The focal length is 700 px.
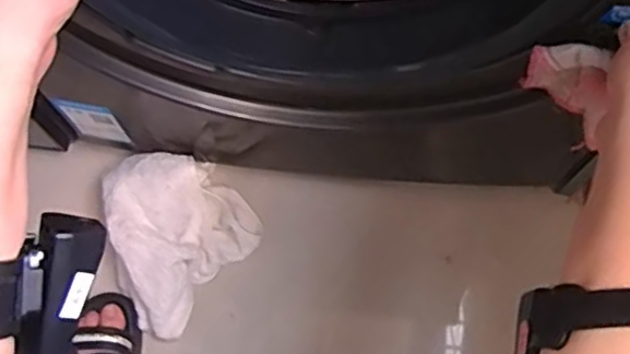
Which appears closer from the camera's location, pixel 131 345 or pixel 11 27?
pixel 11 27

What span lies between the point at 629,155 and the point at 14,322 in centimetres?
31.9

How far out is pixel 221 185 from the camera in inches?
34.87

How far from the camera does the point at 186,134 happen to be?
82.5 cm

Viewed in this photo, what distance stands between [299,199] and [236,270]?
0.125 m

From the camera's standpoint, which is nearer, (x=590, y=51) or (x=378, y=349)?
(x=590, y=51)

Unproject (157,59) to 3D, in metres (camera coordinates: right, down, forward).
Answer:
(-0.143, -0.106, 0.633)

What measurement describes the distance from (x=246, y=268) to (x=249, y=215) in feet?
0.272

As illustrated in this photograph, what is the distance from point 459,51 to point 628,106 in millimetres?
212

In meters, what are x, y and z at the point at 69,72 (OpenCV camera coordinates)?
(-0.262, -0.111, 0.745)

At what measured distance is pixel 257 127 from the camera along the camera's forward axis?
2.899 feet

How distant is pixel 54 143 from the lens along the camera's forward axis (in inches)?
34.36

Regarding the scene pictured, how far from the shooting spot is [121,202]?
80.1cm

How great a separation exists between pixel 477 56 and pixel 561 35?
0.071 meters

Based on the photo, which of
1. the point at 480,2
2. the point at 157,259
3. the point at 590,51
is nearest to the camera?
the point at 590,51

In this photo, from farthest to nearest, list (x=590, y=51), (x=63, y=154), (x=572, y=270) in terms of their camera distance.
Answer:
(x=63, y=154), (x=590, y=51), (x=572, y=270)

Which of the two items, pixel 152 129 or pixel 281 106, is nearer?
pixel 281 106

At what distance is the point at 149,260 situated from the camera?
79.8 centimetres

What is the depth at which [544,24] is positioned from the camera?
529 mm

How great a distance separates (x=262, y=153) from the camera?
0.893m

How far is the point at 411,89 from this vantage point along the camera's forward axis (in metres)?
0.638

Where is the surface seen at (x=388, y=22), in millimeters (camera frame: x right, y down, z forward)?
(67, -141, 638)

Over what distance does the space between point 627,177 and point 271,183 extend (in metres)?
0.579
